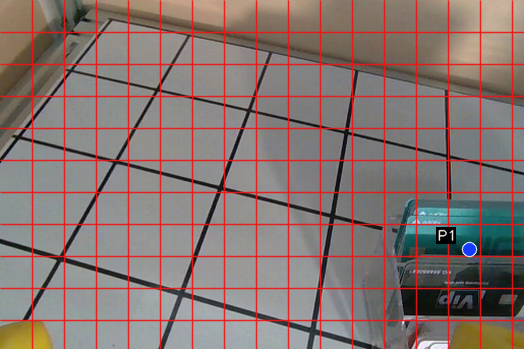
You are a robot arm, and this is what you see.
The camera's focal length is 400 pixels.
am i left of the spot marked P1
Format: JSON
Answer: {"estimate": true}
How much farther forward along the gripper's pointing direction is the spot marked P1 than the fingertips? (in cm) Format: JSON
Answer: {"estimate_cm": 15.5}
